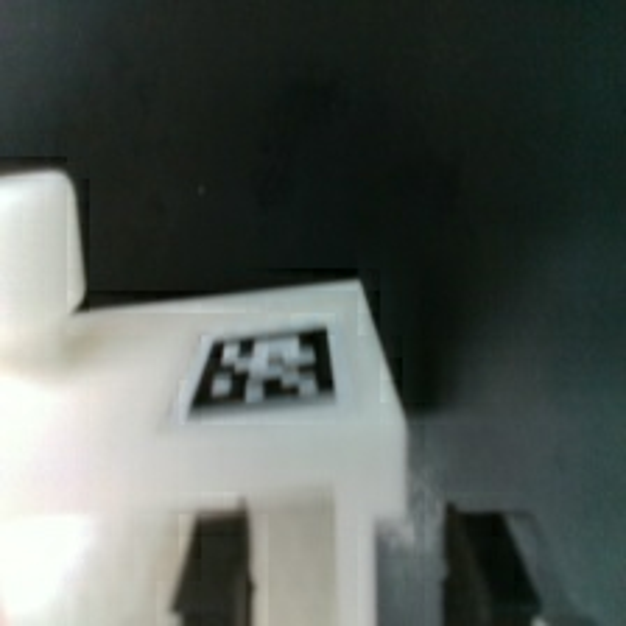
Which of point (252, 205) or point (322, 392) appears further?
point (252, 205)

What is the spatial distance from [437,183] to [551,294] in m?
0.029

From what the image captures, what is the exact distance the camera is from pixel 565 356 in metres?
0.096

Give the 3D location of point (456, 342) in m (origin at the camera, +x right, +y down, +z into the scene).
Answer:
(0.030, 0.004, 0.094)

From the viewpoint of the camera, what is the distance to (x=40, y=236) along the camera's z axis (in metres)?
0.068

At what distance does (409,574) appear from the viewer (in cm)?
10.4

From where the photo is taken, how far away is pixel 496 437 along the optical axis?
9.9 centimetres

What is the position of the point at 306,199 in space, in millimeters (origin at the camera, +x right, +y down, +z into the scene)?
(-2, -12, 88)

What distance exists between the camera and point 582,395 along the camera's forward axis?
3.83 inches

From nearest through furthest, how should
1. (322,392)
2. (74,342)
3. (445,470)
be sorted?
(322,392), (74,342), (445,470)

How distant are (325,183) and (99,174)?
0.145ft

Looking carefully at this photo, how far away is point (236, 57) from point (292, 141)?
1.4 cm

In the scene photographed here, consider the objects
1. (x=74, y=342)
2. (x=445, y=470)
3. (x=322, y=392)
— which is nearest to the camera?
(x=322, y=392)

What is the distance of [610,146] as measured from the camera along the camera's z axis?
0.088m

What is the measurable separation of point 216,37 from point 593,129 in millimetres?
74

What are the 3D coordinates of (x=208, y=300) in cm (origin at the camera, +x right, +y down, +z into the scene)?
(-2.2, -0.1, 9.0)

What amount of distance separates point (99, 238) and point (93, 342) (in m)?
0.016

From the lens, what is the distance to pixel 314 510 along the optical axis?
0.099 m

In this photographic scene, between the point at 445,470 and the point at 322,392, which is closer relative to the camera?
the point at 322,392

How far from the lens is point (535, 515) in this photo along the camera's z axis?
10.2cm

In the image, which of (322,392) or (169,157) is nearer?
(322,392)

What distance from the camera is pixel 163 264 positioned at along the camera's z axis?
90mm
